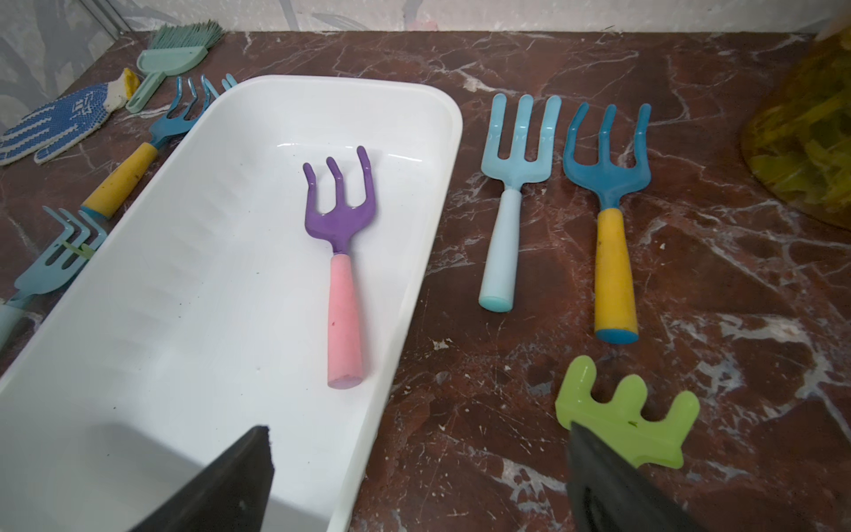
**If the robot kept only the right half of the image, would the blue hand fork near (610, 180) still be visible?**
yes

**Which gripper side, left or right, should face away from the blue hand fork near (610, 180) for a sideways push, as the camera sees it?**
left

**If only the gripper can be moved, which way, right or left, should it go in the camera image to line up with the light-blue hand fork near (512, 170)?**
right

